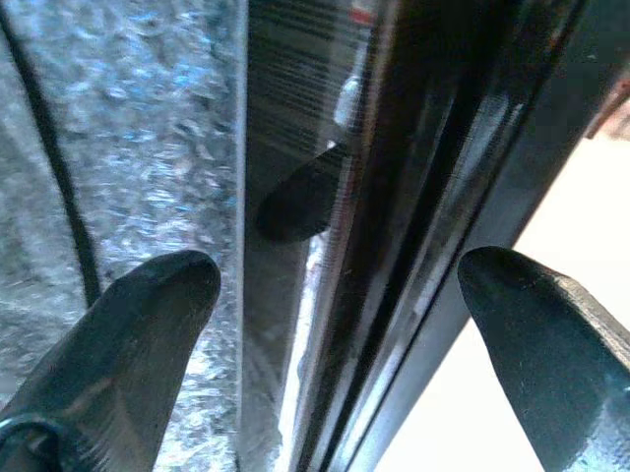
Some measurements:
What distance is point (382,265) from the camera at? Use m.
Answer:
Around 0.114 m.
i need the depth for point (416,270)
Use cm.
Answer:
11.4 cm, roughly.
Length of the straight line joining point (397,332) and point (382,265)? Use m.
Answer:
About 0.029 m apart.
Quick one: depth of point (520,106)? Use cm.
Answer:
It's roughly 8.4 cm from the lens.
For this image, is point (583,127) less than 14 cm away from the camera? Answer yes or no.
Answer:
Yes.
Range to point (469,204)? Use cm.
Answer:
Depth: 10.1 cm.
